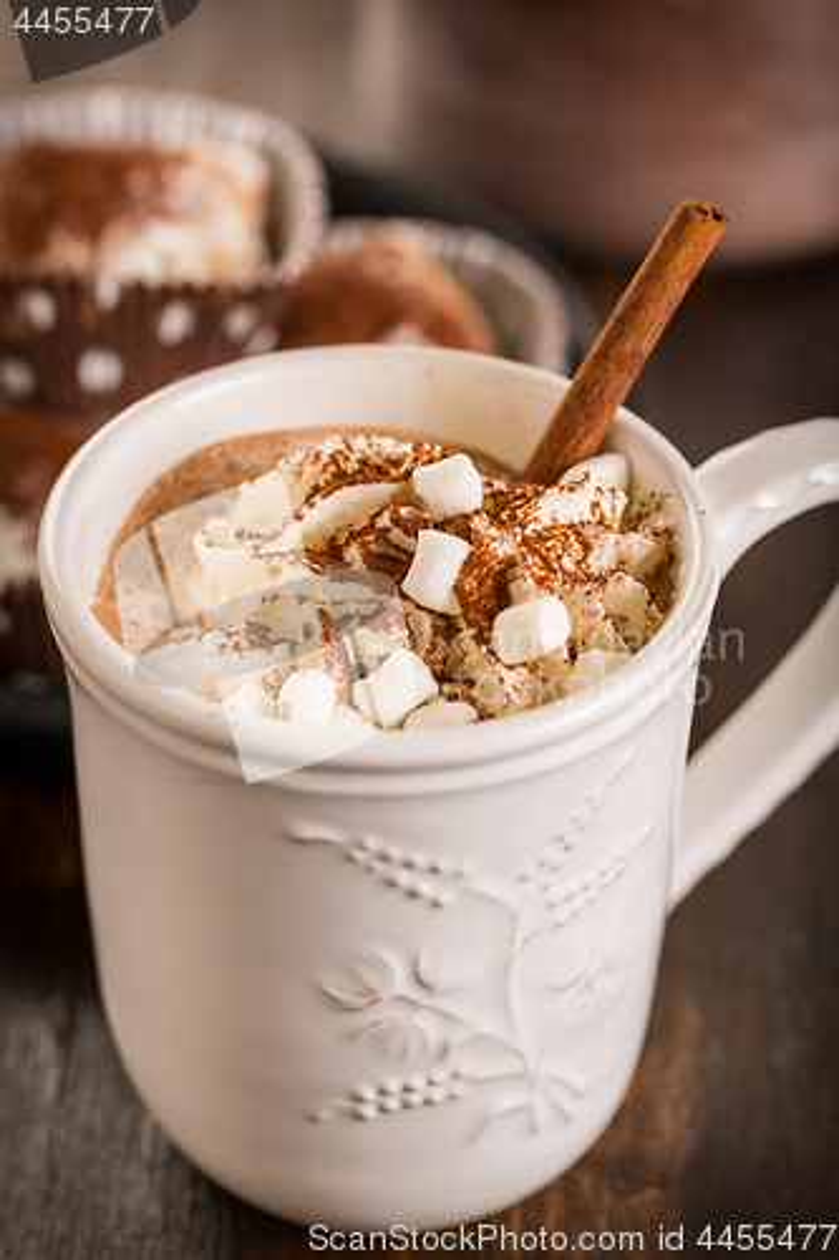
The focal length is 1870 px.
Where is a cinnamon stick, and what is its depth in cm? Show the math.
Location: (626, 341)
Endpoints: (540, 482), (709, 202)
Span in pixels = √((709 - 540)² + (482 - 202)²) = 327 px
True span ≈ 3.9 cm
Distance from the camera = focal length × true span / span in pixels = 1870 × 3.9 / 327 = 22.3 cm
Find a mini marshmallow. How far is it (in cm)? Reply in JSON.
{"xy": [437, 570], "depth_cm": 20.8}
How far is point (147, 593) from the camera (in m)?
0.22
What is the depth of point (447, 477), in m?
0.22
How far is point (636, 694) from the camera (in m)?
0.20
